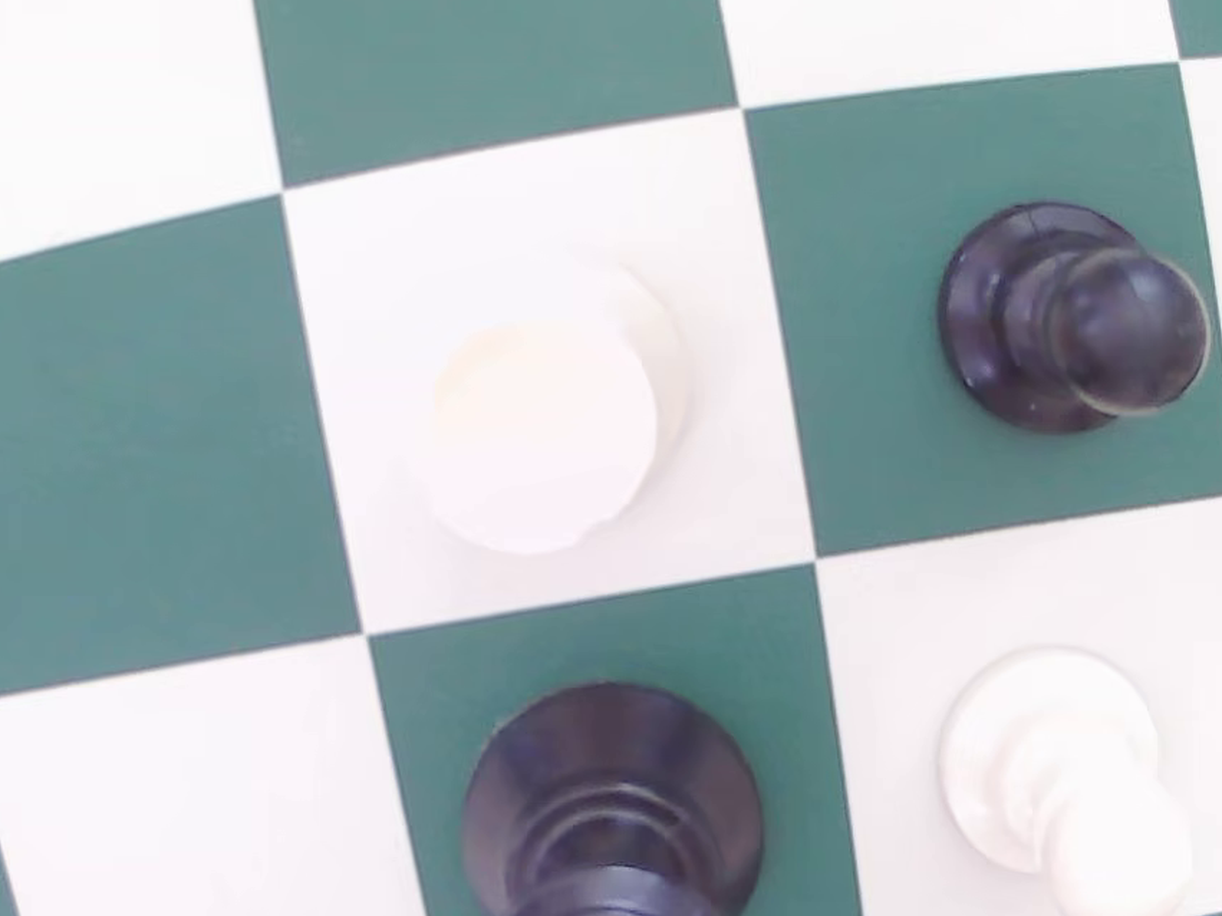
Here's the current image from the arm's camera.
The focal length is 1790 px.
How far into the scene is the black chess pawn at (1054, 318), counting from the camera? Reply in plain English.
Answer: I'd say 11 cm.
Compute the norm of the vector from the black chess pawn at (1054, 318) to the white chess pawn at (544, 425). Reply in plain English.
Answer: Somewhere around 3 cm.
